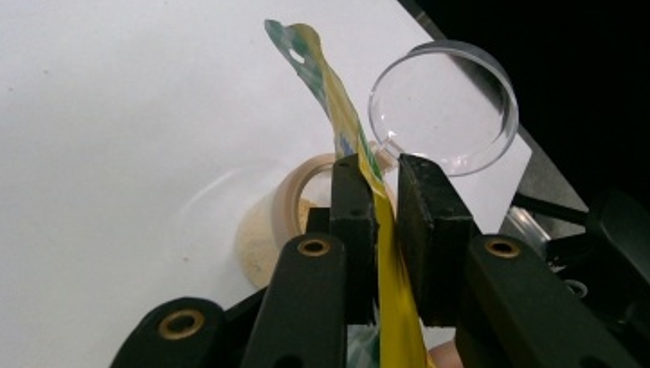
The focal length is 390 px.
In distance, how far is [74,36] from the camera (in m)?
0.28

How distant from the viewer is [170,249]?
268 millimetres

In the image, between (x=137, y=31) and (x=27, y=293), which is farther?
(x=137, y=31)

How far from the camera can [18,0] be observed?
0.900 ft

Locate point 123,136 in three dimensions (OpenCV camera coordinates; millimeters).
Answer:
(-139, -33, 277)

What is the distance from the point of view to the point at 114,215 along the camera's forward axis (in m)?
0.26

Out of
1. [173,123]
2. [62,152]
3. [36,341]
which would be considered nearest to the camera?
[36,341]

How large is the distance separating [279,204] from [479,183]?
0.28 metres

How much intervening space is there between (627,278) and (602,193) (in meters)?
0.09

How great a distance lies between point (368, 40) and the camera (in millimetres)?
415

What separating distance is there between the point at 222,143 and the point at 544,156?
1.48 metres

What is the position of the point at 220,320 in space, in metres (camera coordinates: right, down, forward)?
(-0.016, 0.021, 0.062)

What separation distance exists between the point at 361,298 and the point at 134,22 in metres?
0.31

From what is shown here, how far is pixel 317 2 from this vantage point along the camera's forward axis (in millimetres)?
399

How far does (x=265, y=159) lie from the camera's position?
1.048ft

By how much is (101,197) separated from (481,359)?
258 mm

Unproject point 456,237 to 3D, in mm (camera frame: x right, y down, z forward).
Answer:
(27, 11, 78)

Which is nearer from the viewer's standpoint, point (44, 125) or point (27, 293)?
point (27, 293)

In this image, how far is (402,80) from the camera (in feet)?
0.67

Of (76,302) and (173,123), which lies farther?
(173,123)

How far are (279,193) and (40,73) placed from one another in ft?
0.61

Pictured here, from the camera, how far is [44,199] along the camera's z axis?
0.25m

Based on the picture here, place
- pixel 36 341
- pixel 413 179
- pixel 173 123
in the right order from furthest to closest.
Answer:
pixel 173 123
pixel 36 341
pixel 413 179
